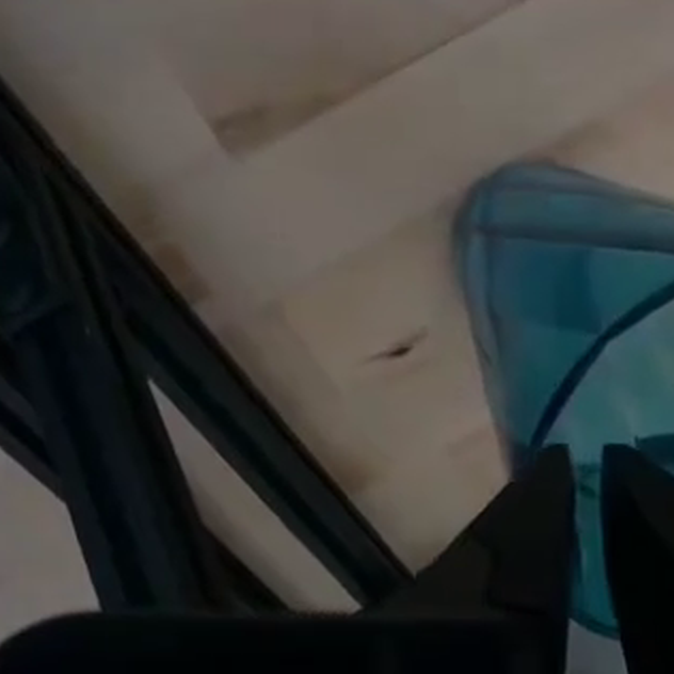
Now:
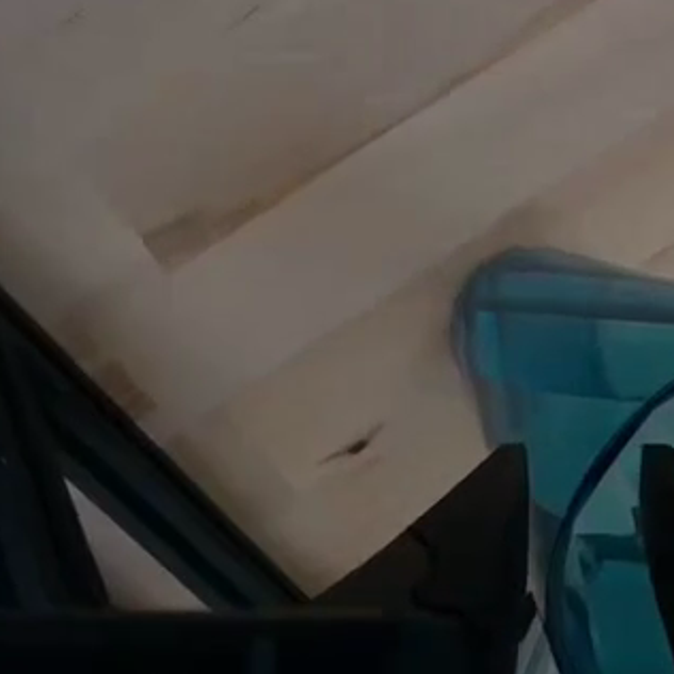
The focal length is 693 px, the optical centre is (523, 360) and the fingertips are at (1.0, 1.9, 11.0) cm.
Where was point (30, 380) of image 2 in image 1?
[99, 256]
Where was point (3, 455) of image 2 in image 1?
[86, 326]
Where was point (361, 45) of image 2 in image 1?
out of view
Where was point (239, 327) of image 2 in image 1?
[297, 223]
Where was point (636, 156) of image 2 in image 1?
out of view
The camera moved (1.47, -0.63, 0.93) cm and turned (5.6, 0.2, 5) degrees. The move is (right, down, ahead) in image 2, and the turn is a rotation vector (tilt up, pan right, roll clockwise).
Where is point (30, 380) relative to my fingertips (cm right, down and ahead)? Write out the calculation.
Match in image 1: (99, 256)
Lens distortion: small
Without the rotation = (99, 256) rotated by (-5.6, -0.2, -5) degrees = (94, 361)
Disparity in x = 94 − 30 = 64 px
Pixels from centre = 94 − 523 = -429 px
Depth = (focal length × move right − pixels from centre × move ahead) / disparity = (693 × 1.47 − (-429) × 0.93) / 64 = (1018.71 − (-398.97)) / 64 = 1417.68 / 64 = 22.2 cm
Right of the camera ≈ -16.0 cm
Down from the camera ≈ 0.7 cm
From the fingertips = (right, down, depth) − fingertips = (-16.0, 0.7, 22.2) − (1.0, 1.9, 11.0) = (-17.0, -1.2, 11.2) cm
Would closing now pinch that exact spot? no
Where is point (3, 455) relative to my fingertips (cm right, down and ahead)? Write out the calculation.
Match in image 1: (86, 326)
Lens distortion: small
Without the rotation = (86, 326) rotated by (-5.6, -0.2, -5) degrees = (83, 432)
Disparity in x = 83 − 3 = 80 px
Pixels from centre = 83 − 523 = -440 px
Depth = (focal length × move right − pixels from centre × move ahead) / disparity = (693 × 1.47 − (-440) × 0.93) / 80 = (1018.71 − (-409.2)) / 80 = 1427.91 / 80 = 17.8 cm
Right of the camera ≈ -13.5 cm
Down from the camera ≈ 2.5 cm
From the fingertips = (right, down, depth) − fingertips = (-13.5, 2.5, 17.8) − (1.0, 1.9, 11.0) = (-14.5, 0.6, 6.8) cm
Would closing now pinch that exact spot? no
